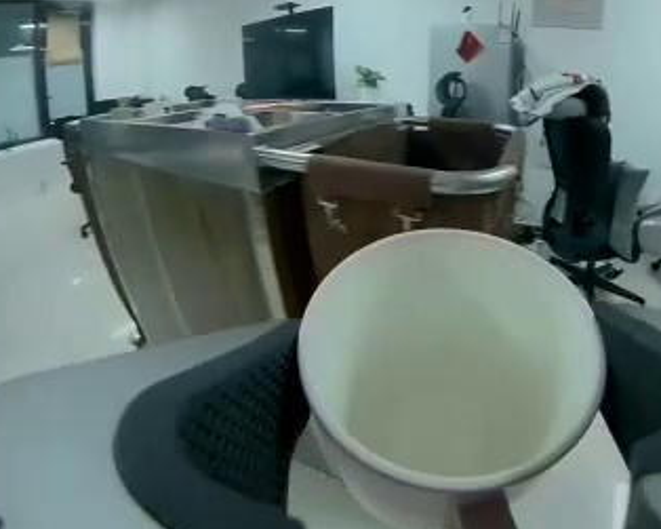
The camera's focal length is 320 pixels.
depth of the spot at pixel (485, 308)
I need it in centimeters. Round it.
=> 11
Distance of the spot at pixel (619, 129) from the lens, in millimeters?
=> 1335
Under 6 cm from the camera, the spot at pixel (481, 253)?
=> no
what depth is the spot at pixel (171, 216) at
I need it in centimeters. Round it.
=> 63
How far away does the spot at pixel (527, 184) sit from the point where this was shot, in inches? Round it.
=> 75
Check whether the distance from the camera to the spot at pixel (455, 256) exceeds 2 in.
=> yes
